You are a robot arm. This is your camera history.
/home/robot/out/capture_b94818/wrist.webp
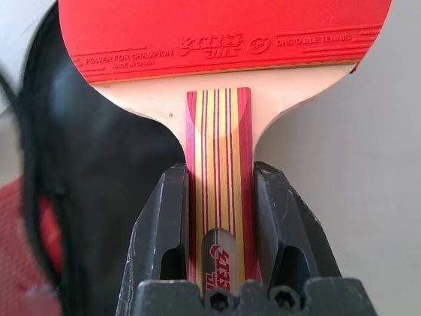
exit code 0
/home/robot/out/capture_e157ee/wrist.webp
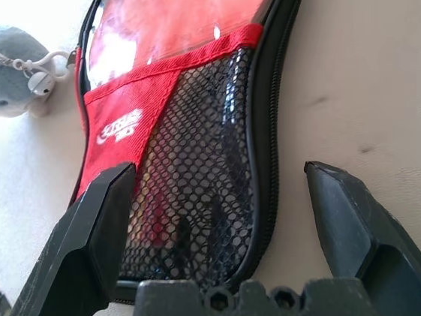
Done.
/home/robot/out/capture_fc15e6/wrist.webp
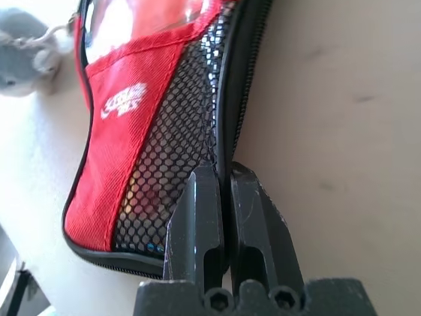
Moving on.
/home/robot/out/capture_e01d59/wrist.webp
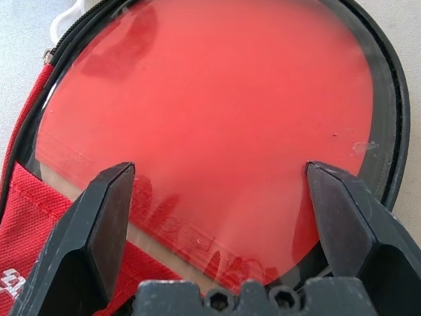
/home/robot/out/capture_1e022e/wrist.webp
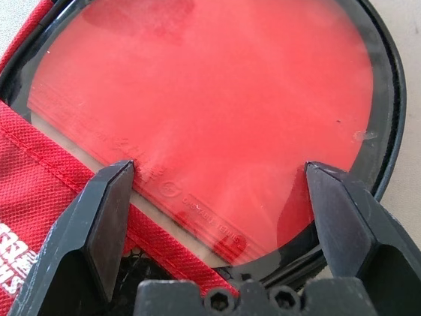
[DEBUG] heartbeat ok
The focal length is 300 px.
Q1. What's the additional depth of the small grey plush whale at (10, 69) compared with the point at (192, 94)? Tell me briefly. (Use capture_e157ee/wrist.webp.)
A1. It's 7 cm deeper.

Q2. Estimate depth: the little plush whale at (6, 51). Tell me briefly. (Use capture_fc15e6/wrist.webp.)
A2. Close to 22 cm.

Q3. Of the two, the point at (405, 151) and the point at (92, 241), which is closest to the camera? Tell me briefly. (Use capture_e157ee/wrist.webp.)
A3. The point at (92, 241), I think.

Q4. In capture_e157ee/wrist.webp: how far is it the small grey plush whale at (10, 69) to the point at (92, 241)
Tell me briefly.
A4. Best guess: 21 cm.

